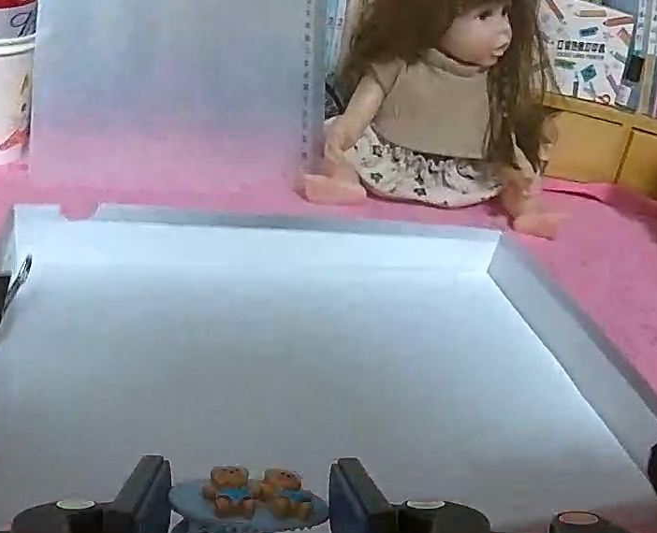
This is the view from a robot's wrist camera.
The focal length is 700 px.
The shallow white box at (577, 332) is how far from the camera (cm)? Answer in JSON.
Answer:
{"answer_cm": 37.5}
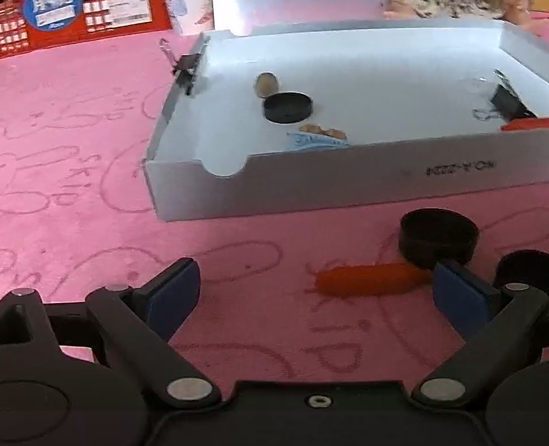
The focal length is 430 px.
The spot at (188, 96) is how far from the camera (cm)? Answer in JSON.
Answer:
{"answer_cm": 29.8}
